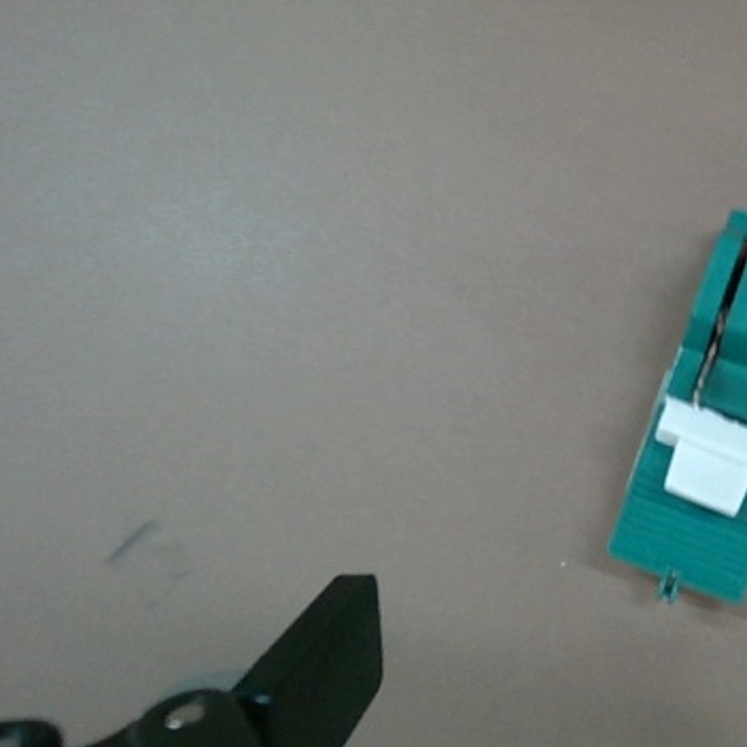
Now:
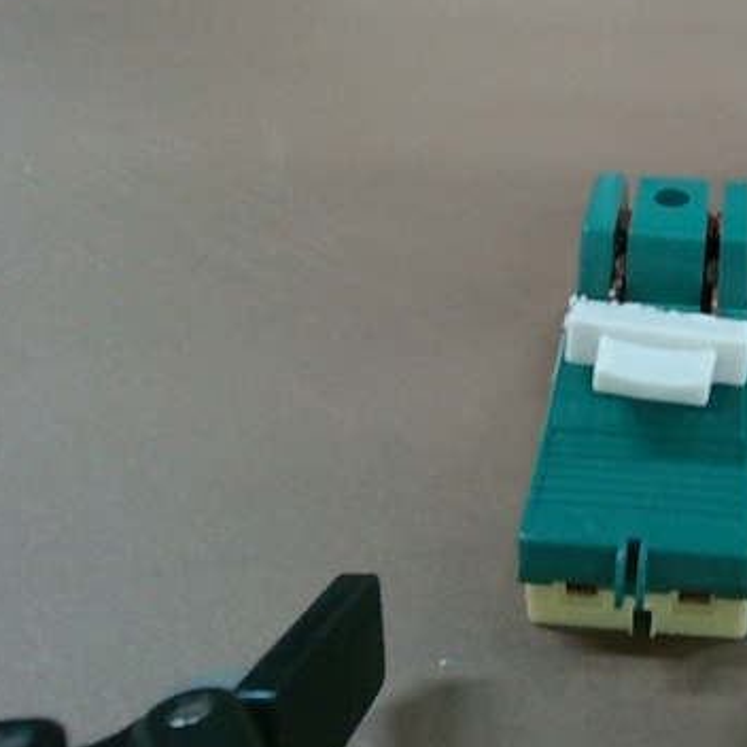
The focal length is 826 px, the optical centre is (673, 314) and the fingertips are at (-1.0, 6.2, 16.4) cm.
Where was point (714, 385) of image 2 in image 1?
out of view
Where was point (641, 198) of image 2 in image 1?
[746, 282]
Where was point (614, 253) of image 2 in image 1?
[710, 341]
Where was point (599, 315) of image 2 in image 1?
[681, 422]
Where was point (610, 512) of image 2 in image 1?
[662, 549]
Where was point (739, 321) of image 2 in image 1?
out of view
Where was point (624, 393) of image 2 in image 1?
[683, 497]
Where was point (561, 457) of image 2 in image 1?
[640, 499]
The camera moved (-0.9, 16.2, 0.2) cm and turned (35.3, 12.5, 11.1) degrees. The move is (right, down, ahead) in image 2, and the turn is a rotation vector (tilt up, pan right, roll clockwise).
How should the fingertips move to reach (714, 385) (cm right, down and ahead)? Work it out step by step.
In image 1: out of view, so can't triangulate
Estimated depth ~ 17.4 cm
Right of the camera = (x - centre x) * depth / focal length = (714 - 673) * 17.4 / 826 = 0.9 cm
Down from the camera = (y - centre y) * depth / focal length = (385 - 314) * 17.4 / 826 = 1.5 cm
From the fingertips = (right, down, depth) - fingertips = (0.9, 1.5, 17.4) - (-1.0, 6.2, 16.4) = (1.9, -4.7, 1.0) cm
Between the fingers? no
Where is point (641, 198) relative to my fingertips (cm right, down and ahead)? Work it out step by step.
In image 1: (746, 282)
Lens distortion: small
Corrected for the turn = (746, 282) rotated by (-35.3, -12.5, -11.1) degrees = (605, 854)
Disparity in y = 854 - 198 = 656 px
Pixels from centre = 854 - 314 = 540 px
Depth = (focal length * move down - pixels from centre * move ahead) / disparity = (826 * 16.2 - 540 * 0.2) / 656 = (13381.2 - 108) / 656 = 13273.2 / 656 = 20.2 cm
Right of the camera = (x - centre x) * depth / focal length = (641 - 673) * 20.2 / 826 = -0.8 cm
Down from the camera = (y - centre y) * depth / focal length = (198 - 314) * 20.2 / 826 = -2.8 cm
From the fingertips = (right, down, depth) - fingertips = (-0.8, -2.8, 20.2) - (-1.0, 6.2, 16.4) = (0.2, -9.0, 3.8) cm
Between the fingers? no
